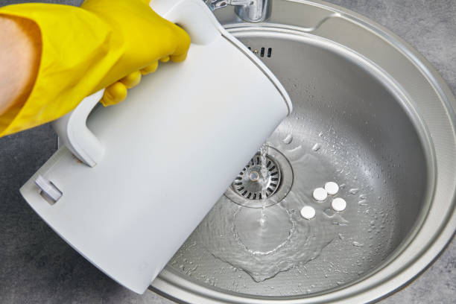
Point (299, 257) appears at a camera distance of 0.981 m.
The estimated depth of the kettle power switch @ (48, 189) from the camera is 0.752 m.
Measured from the camera, the closer of point (57, 182) and the sink drain strainer @ (260, 185) is point (57, 182).
Point (130, 238) is more remote from the camera than point (27, 63) by 0.114 m.
Point (27, 63) and the sink drain strainer @ (260, 185) are 0.496 m apart.
